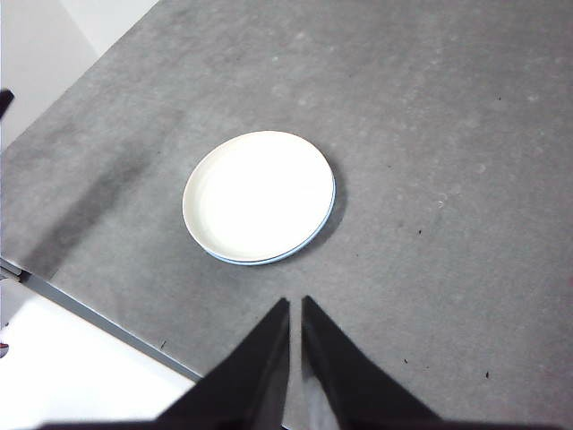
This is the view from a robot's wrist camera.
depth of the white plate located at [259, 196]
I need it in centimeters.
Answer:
55.0 cm
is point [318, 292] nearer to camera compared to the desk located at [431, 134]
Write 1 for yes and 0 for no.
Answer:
1
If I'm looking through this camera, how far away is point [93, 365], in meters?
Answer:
0.485 m
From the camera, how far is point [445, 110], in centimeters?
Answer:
56.8 cm
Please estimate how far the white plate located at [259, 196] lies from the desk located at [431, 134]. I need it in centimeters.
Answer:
24.9 cm
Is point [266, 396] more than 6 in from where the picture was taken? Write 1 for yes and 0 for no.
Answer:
0
